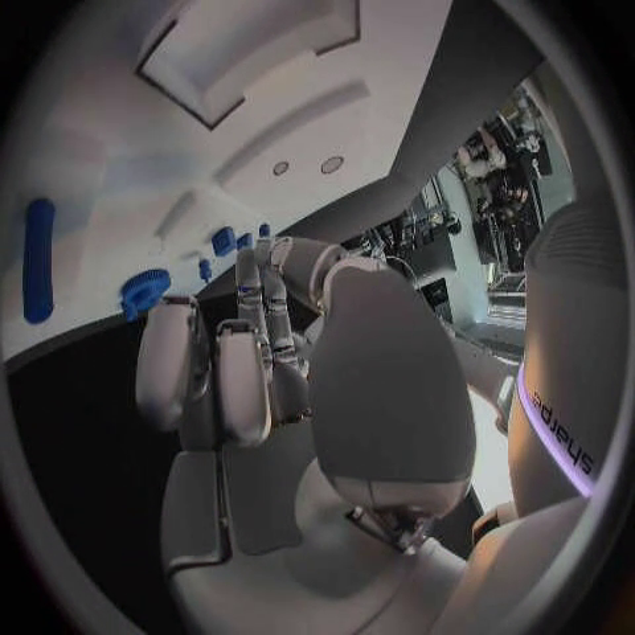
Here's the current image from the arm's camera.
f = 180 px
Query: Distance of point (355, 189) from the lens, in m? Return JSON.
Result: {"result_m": 0.221}
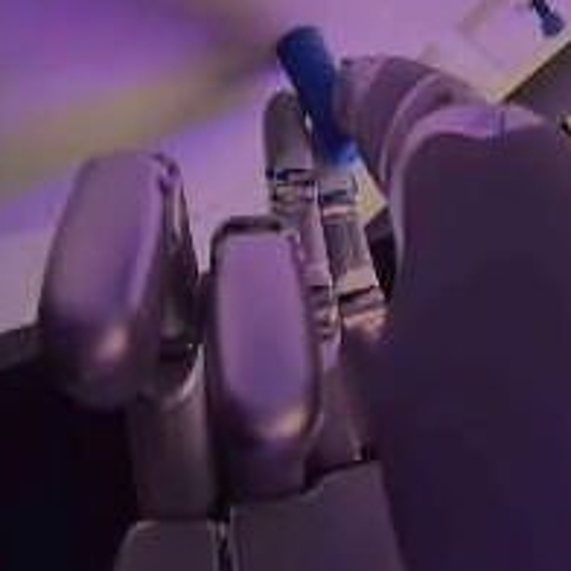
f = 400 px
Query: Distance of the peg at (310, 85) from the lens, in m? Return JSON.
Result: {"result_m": 0.121}
